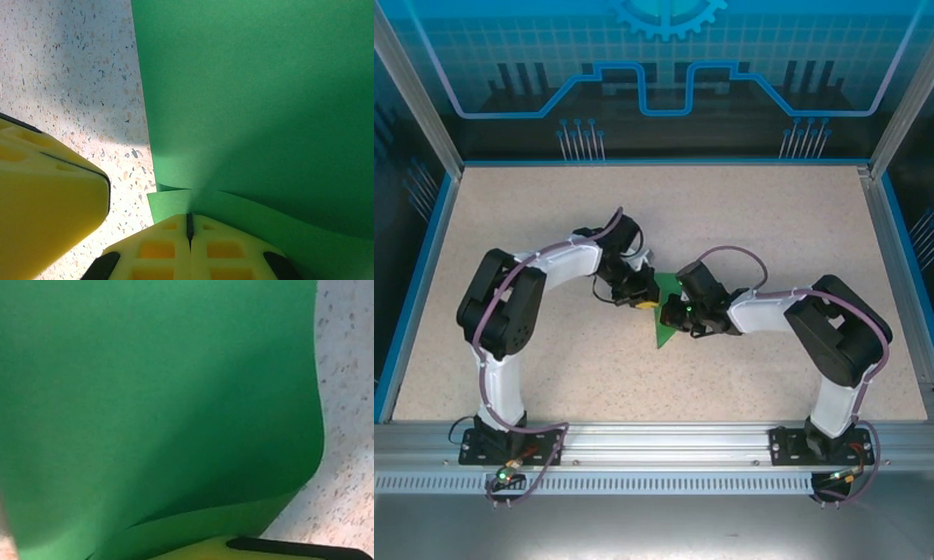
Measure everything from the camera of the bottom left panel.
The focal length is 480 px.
How far are point (x=161, y=538) and the paper located at (x=133, y=363) from each other? Roughly is fine.
Answer:
In the real scene, point (x=161, y=538) and the paper located at (x=133, y=363) are separated by 50 mm, point to point.
Estimate how far from the lens the paper located at (x=133, y=363) is. Roughly is fine.
Answer:
In camera coordinates, the paper located at (x=133, y=363) has a depth of 104 mm.
So how far away from us is point (x=228, y=503) in this picture? Roughly is fine.
Answer:
The distance from the camera to point (x=228, y=503) is 143 mm.
